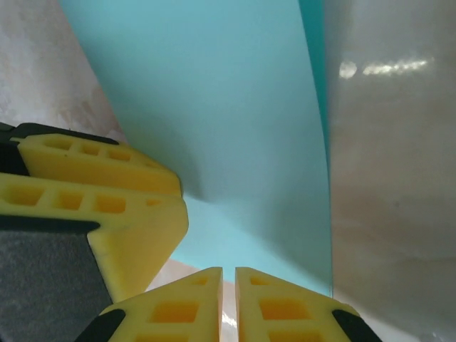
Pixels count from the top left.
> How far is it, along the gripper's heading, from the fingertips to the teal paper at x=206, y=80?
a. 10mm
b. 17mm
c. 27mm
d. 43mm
c. 27mm
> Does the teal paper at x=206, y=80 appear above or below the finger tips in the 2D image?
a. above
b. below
a. above
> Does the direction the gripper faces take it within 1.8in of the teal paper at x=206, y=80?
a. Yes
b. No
b. No
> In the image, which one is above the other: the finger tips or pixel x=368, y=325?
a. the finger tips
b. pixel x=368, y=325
a. the finger tips
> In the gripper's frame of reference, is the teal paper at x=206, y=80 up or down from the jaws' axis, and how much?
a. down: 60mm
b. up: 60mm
b. up: 60mm
